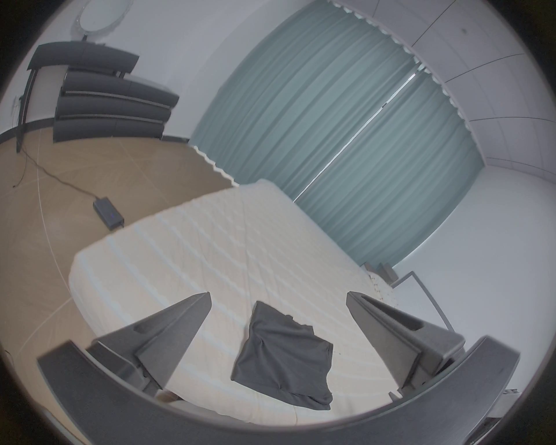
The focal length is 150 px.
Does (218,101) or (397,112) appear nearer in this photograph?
(397,112)

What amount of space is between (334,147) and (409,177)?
0.962 m

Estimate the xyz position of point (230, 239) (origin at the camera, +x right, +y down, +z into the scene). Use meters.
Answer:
(-0.165, 0.056, 0.506)

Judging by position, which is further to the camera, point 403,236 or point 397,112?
point 403,236

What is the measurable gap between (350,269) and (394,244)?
1.022m

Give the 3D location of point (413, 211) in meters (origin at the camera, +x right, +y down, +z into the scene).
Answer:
(1.681, -0.145, 1.454)

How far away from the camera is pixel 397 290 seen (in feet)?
4.674

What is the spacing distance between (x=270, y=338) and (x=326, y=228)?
1.607 metres

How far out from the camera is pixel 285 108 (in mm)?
1427

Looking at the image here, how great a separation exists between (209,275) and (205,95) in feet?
6.923

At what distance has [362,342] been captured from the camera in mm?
553

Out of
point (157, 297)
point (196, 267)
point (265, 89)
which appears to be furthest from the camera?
point (265, 89)

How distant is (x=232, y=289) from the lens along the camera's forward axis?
371 millimetres

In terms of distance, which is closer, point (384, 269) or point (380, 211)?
point (380, 211)

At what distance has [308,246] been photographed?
94.0 centimetres

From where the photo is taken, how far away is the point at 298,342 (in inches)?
14.40

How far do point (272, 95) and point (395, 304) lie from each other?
2563 mm

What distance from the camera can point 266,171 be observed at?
5.648 ft

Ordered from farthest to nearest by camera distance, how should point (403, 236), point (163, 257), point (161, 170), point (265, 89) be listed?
1. point (403, 236)
2. point (265, 89)
3. point (161, 170)
4. point (163, 257)

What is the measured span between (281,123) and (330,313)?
5.837 ft

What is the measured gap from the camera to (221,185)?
168.3 cm

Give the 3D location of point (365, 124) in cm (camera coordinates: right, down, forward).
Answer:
(93.8, -106.1, 128.3)

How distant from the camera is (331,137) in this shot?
56.36 inches
